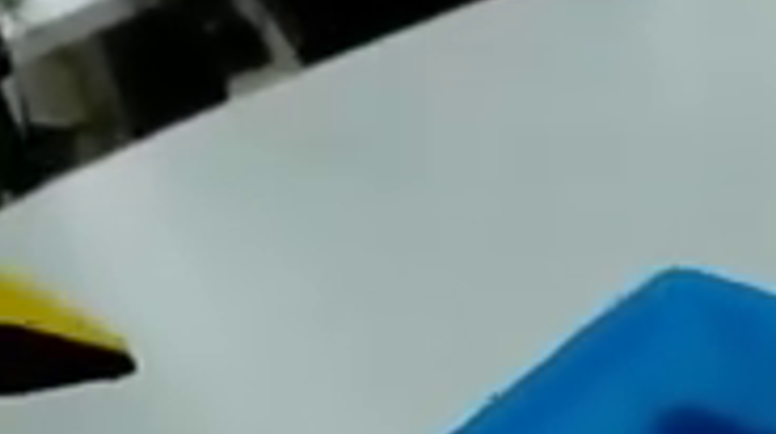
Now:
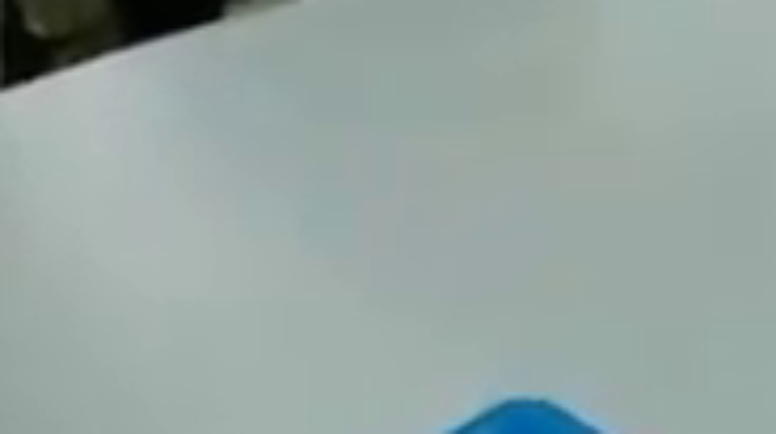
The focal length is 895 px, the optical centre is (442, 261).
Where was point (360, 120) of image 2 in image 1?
[445, 140]
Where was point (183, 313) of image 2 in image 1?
[354, 297]
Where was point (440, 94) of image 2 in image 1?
[506, 113]
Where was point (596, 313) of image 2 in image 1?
[685, 248]
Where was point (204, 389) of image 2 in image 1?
[395, 344]
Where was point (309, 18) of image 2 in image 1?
[364, 68]
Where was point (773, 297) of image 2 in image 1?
out of view
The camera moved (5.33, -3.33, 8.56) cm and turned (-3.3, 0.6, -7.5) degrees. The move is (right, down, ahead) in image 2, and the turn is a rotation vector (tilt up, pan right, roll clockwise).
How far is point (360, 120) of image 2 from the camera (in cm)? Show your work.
In image 1: (445, 140)
Lens distortion: small
Without the rotation = (445, 140) rotated by (3.3, -0.6, 7.5) degrees = (455, 88)
Disparity in x = 455 - 360 = 95 px
Pixels from centre = 455 - 442 = 13 px
Depth = (focal length * move right - pixels from centre * move ahead) / disparity = (895 * 5.33 - 13 * 8.56) / 95 = (4770.35 - 111.28) / 95 = 4659.07 / 95 = 49.0 cm
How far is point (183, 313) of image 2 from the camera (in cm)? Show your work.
In image 1: (354, 297)
Lens distortion: too large to triangulate
Estimated depth ~ 33.3 cm
